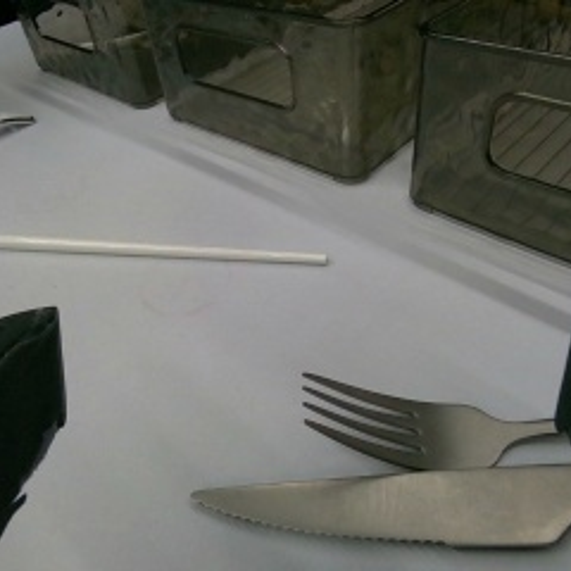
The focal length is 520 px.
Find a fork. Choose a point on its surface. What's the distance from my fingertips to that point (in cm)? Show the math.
Where the fingertips would meet: at (296, 325), depth ≈ 11.2 cm
Fork: at (448, 436), depth ≈ 15.5 cm
Forward = object depth − fingertip depth = 15.5 − 11.2 = 4.3 cm
Right of the fingertips ≈ 4.9 cm
Down from the fingertips ≈ 3.7 cm
Total distance = √(forward² + right² + down²) = √(4.3² + 4.9² + 3.7²) = 7.5 cm
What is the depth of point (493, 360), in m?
0.173
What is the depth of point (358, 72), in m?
0.218
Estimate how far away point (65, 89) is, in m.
0.389
